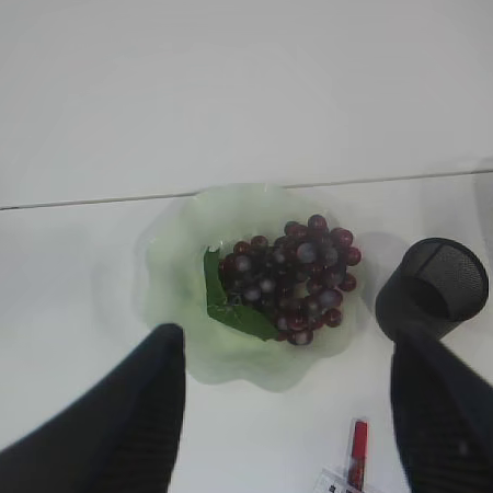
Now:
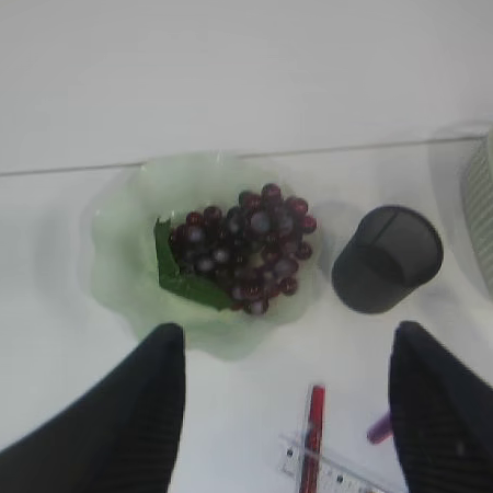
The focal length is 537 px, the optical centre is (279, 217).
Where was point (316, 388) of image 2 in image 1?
[358, 423]
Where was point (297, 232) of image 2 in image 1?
[341, 264]
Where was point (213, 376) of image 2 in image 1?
[257, 404]
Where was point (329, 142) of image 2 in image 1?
[373, 174]
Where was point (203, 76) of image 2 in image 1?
[250, 110]
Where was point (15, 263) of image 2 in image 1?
[73, 289]
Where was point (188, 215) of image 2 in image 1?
[236, 244]
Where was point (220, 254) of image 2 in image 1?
[266, 284]
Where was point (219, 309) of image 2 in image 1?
[265, 339]
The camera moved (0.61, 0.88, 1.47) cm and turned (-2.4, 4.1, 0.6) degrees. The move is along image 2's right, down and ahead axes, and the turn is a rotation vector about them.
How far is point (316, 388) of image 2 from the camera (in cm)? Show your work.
In image 1: (358, 423)
Lens distortion: small
Without the rotation = (358, 423) rotated by (2.4, -4.1, -0.6) degrees = (320, 395)
Parallax in y = 395 − 388 = 7 px, too small to triangulate
Depth by eye ≈ 52.0 cm
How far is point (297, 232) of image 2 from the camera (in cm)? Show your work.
In image 1: (341, 264)
Lens distortion: small
Without the rotation = (341, 264) rotated by (2.4, -4.1, -0.6) degrees = (303, 241)
Parallax in y = 241 − 232 = 9 px, too small to triangulate
Depth by eye ≈ 49.2 cm
